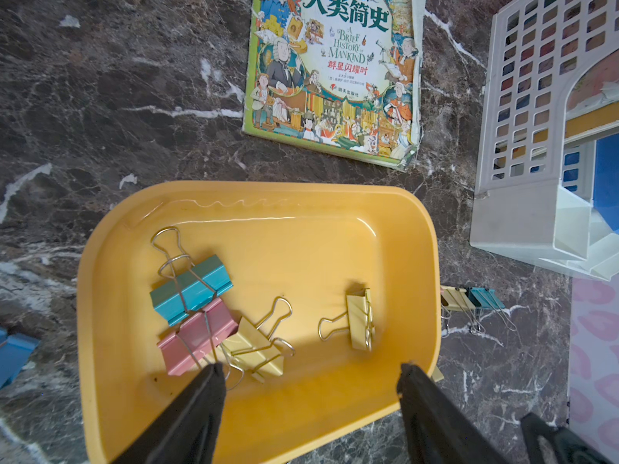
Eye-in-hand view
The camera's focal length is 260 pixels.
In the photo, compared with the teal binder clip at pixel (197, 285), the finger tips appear lower.
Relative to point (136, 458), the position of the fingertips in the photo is higher.
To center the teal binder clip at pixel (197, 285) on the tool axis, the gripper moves 0.08 m left and 0.03 m down.
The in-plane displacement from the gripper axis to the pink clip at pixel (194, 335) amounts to 0.08 m left and 0.06 m down.
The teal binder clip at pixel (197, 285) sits 0.12 m from the gripper's fingertips.
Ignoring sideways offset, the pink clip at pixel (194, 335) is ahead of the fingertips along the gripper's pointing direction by 0.07 m.
